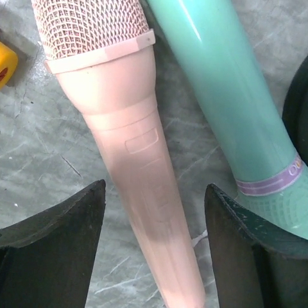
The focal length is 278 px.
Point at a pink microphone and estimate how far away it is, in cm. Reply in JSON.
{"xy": [141, 161], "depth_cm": 13.4}
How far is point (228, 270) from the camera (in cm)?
9.2
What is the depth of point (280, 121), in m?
0.136
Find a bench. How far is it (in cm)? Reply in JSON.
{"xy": [22, 167], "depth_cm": 17.5}
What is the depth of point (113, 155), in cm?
13.2
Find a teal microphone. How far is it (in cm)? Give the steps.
Pixel: (234, 109)
Edges: (214, 135), (274, 106)
Apparent size = √((274 - 214)² + (135 - 106)²) = 67 px
True size ≈ 3.2 cm
Depth = focal length × true size / apparent size = 278 × 3.2 / 67 = 13.3 cm
